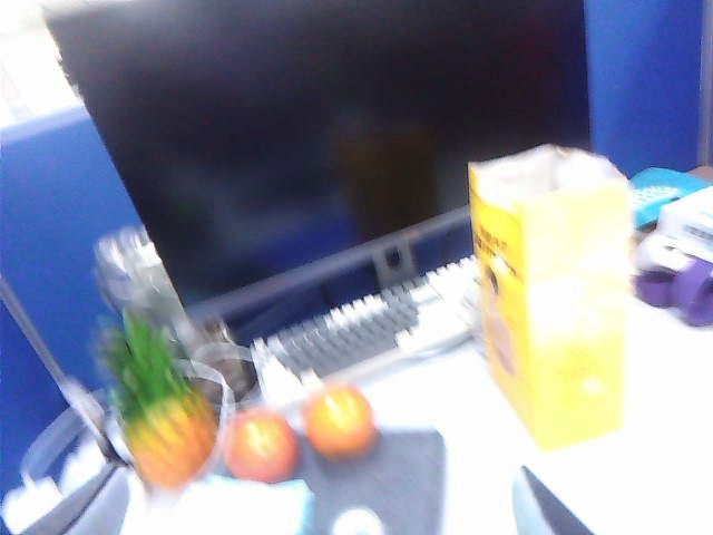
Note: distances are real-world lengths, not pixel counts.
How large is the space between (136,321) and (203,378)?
0.114 meters

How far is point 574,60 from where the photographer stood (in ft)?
2.285

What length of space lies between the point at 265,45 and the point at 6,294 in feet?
1.325

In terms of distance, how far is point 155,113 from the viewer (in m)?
0.532

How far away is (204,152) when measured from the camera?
1.846ft

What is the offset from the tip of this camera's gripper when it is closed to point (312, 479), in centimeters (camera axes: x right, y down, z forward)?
(-4.8, 18.7, 44.7)

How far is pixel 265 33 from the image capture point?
0.543 metres

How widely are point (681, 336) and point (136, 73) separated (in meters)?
0.698

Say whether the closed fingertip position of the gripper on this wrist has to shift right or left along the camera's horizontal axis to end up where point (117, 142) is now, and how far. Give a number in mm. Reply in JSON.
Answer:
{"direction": "left", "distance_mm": 249}

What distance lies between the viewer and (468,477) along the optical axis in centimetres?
52.8

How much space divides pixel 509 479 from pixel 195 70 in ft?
1.740

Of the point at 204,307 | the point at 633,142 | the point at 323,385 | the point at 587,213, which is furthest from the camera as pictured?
the point at 633,142

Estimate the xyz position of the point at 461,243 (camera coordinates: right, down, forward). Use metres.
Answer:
(0.162, -0.043, 0.855)

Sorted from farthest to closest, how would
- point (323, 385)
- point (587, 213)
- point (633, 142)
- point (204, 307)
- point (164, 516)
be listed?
point (633, 142), point (323, 385), point (204, 307), point (164, 516), point (587, 213)

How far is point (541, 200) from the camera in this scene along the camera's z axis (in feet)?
1.363

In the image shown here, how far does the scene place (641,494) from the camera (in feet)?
1.529

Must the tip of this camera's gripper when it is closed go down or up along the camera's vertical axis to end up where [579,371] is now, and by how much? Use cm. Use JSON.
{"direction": "down", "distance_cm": 6.1}

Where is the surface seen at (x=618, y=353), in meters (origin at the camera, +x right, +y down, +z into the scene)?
(0.242, 0.081, 0.487)

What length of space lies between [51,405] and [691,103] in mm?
1163

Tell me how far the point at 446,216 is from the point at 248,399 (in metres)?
0.370

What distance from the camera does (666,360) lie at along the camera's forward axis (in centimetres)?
60.6

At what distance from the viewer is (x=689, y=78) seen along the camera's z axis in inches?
36.83

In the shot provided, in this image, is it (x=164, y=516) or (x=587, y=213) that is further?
(x=164, y=516)

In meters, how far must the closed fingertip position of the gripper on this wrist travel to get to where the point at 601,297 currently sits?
0.425

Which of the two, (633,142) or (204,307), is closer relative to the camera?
(204,307)

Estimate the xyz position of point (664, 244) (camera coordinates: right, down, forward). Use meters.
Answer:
(0.412, -0.034, 0.702)

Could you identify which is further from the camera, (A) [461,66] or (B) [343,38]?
(A) [461,66]
